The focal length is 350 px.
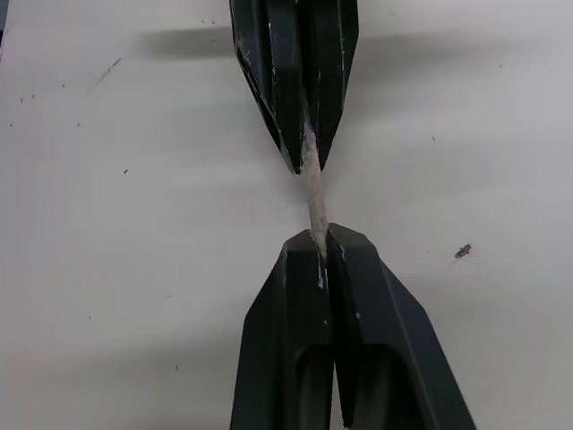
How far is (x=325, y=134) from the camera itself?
3.93 inches

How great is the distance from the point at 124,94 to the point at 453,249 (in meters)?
0.14

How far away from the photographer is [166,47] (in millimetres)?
154

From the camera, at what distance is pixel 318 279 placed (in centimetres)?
6.8

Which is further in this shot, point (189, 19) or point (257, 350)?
point (189, 19)

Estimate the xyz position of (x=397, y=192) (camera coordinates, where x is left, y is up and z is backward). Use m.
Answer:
(-0.042, 0.007, -0.130)

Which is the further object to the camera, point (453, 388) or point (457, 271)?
point (457, 271)

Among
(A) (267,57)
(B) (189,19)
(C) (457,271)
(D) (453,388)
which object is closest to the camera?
(D) (453,388)

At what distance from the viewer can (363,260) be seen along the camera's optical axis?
72mm

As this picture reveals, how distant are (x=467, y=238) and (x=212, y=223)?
3.61 inches

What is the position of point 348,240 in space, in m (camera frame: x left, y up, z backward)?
(-0.014, -0.006, -0.080)

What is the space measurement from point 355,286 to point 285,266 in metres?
0.01

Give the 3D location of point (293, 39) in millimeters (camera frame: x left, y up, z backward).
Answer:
(-2, 46, -93)

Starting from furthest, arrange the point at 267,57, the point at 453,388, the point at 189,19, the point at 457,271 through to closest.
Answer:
the point at 189,19
the point at 457,271
the point at 267,57
the point at 453,388

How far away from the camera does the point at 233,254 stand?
0.12m

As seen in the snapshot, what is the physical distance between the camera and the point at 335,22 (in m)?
0.10

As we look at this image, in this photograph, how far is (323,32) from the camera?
95 millimetres

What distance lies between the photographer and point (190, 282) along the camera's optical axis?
0.379 feet

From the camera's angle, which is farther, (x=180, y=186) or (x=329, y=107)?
(x=180, y=186)

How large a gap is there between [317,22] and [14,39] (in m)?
0.14

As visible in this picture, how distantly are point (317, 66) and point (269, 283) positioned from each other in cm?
6.0

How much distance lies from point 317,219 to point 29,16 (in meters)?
0.16

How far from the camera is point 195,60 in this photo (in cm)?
15.1
